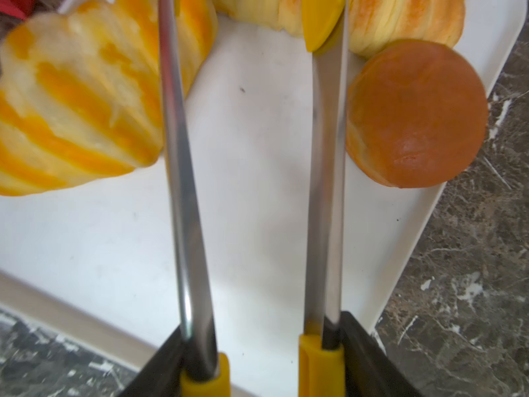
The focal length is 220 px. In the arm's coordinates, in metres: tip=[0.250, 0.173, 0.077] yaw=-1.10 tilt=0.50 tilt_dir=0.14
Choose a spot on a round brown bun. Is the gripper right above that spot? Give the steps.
Round brown bun: pixel (416, 97)
Spot straight below the gripper: (254, 273)
Error right in the image: about 0.093 m
Error up in the image: about 0.108 m
Image right, in the arm's axes = (cos(yaw), sin(yaw)) = (cos(-1.10), sin(-1.10)) = (0.454, -0.891)
Image up, in the arm's axes = (-sin(yaw), cos(yaw)) = (0.891, 0.454)
Move = error right * image right + error up * image up = 0.093 * (0.454, -0.891) + 0.108 * (0.891, 0.454) = (0.138, -0.034) m
New position = tip + move = (0.250, 0.173) + (0.138, -0.034) = (0.388, 0.139) m
Length of the move = sqrt(0.138^2 + (-0.034)^2) = 0.142 m
Lined up (within 0.02 m)? 0.142 >= 0.02, so no
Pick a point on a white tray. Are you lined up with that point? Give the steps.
White tray: pixel (65, 255)
Spot straight below the gripper: (254, 273)
Error right in the image: about -0.121 m
Error up in the image: about 0.017 m
Image right, in the arm's axes = (cos(yaw), sin(yaw)) = (cos(-1.10), sin(-1.10)) = (0.454, -0.891)
Image up, in the arm's axes = (-sin(yaw), cos(yaw)) = (0.891, 0.454)
Move = error right * image right + error up * image up = -0.121 * (0.454, -0.891) + 0.017 * (0.891, 0.454) = (-0.040, 0.116) m
New position = tip + move = (0.250, 0.173) + (-0.040, 0.116) = (0.210, 0.289) m
Length of the move = sqrt((-0.040)^2 + 0.116^2) = 0.123 m
Lined up (within 0.02 m)? 0.123 >= 0.02, so no
